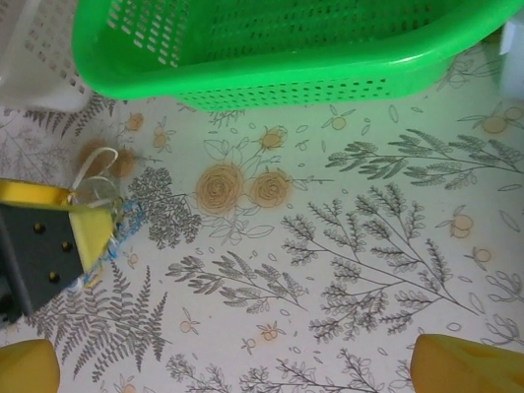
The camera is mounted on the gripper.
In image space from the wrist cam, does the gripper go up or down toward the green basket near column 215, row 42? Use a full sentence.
To aim directly at the green basket, the end effector must shift, in its own camera frame, up.
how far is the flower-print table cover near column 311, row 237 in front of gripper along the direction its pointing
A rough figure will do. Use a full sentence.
Along the gripper's pointing direction, the flower-print table cover lies ahead of the fingertips by 6 inches.
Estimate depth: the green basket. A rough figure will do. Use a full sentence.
In camera coordinates, the green basket has a depth of 13 inches.
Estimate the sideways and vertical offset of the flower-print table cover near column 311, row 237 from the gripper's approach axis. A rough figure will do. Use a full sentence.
In the gripper's own frame, pointing the fingers straight at the flower-print table cover near column 311, row 237 calls for a shift of 2 inches right and 2 inches down.
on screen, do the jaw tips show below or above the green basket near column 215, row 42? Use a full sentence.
The jaw tips appear below the green basket near column 215, row 42 in the shot.
